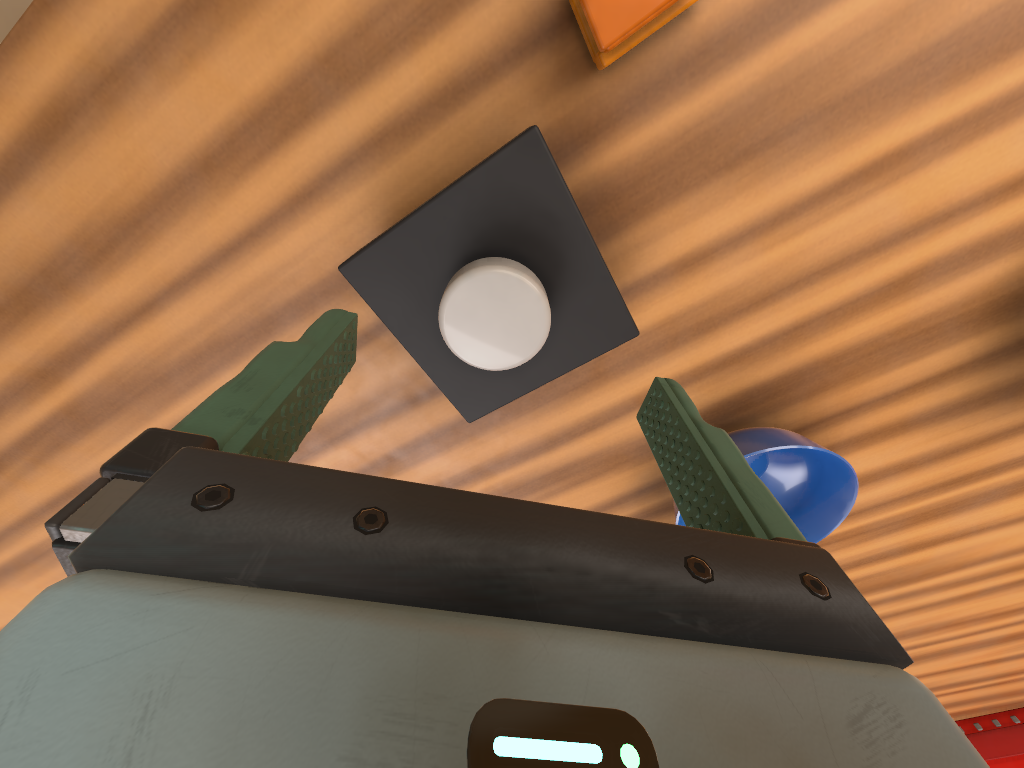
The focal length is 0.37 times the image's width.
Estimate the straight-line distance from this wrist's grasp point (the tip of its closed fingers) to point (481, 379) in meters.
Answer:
0.115

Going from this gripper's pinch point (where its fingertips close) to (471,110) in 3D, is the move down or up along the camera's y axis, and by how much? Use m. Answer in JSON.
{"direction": "up", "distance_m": 0.155}

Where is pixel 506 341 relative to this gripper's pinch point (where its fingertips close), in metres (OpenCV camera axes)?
(-0.001, -0.017, 0.066)

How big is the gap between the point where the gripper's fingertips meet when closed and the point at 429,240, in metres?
0.107

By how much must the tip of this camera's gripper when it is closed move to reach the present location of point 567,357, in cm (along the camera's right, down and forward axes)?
(3.7, -1.1, 10.5)

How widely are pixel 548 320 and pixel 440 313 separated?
57mm

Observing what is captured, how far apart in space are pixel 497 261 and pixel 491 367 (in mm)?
57

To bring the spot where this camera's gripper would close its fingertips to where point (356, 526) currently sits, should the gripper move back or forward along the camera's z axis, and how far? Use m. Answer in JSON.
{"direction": "back", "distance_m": 0.097}

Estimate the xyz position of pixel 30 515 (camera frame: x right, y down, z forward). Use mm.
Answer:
(-493, 135, 415)

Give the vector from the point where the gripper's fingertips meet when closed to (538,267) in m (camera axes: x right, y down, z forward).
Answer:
(0.016, -0.060, 0.075)

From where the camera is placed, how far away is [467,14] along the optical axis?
0.216 m

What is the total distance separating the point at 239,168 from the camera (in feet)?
0.831

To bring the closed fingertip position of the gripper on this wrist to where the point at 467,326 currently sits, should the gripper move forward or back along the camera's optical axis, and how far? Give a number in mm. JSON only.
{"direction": "forward", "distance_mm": 61}

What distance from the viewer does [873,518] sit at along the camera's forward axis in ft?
1.416

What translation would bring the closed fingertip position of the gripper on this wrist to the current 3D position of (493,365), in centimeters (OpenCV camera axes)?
(-0.9, -0.5, 7.4)

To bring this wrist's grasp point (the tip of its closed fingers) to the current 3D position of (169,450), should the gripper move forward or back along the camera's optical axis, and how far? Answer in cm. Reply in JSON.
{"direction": "back", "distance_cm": 8.3}

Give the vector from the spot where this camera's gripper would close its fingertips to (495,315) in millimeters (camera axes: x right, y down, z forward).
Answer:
(-7, -30, 58)

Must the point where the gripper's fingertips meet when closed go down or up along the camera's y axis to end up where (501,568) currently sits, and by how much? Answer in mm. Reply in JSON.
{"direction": "down", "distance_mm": 31}

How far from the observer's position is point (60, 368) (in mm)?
326
